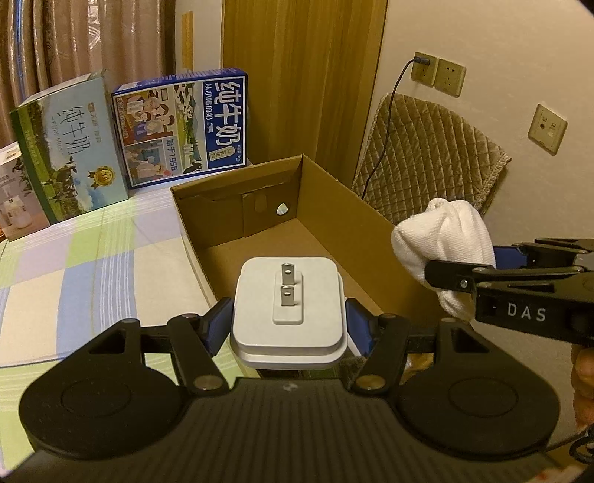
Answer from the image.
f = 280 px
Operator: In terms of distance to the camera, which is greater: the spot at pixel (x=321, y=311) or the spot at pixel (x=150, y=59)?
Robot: the spot at pixel (x=150, y=59)
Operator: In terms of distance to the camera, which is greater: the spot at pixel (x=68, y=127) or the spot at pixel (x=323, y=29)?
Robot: the spot at pixel (x=323, y=29)
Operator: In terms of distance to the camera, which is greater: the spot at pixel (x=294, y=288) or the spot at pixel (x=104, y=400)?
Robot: the spot at pixel (x=294, y=288)
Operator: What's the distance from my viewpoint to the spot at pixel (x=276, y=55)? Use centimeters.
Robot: 57.9 cm
